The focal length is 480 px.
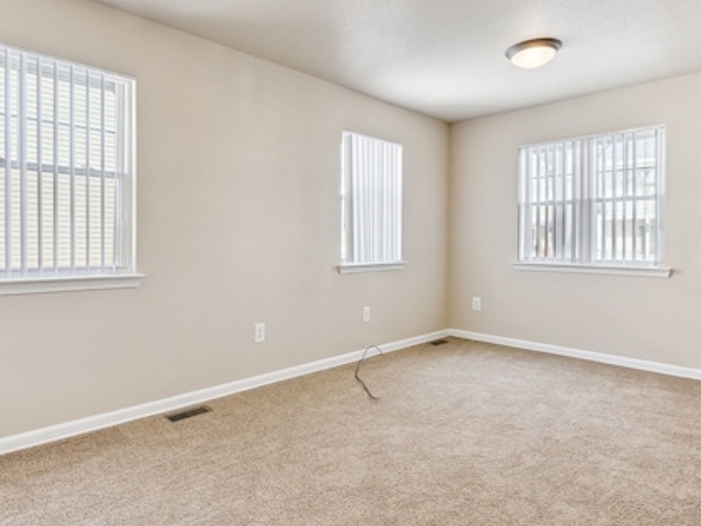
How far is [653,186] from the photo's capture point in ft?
13.2

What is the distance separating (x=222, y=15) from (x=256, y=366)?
7.49 feet

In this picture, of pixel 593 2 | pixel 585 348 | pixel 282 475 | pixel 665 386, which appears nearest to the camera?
pixel 282 475

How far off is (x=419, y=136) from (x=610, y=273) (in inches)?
83.1

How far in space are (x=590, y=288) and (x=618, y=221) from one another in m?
0.61

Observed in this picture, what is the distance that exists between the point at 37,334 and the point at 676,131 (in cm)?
459

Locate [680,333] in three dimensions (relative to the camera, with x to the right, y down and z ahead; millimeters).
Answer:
(2527, 535, 3952)

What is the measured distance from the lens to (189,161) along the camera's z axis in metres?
2.97

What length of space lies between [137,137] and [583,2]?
258 cm

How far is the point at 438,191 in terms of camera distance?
16.8 ft

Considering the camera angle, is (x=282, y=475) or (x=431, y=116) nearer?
(x=282, y=475)

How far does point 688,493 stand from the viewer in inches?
84.3

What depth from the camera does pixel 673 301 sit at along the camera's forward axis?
13.0 feet

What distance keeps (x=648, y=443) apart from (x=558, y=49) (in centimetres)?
241

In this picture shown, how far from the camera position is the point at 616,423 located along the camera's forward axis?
2920 mm

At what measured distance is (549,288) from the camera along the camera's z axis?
4.60 meters

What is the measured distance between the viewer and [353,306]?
418 cm

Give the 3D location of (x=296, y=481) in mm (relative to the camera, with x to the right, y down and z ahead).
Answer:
(-244, 952, 2122)

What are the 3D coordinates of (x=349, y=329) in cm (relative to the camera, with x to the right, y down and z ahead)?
(-2, 57, 416)

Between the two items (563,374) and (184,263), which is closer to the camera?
(184,263)

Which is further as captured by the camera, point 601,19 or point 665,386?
point 665,386

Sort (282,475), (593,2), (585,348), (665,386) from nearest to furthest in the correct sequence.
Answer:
(282,475) < (593,2) < (665,386) < (585,348)

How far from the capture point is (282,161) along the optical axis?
357 cm
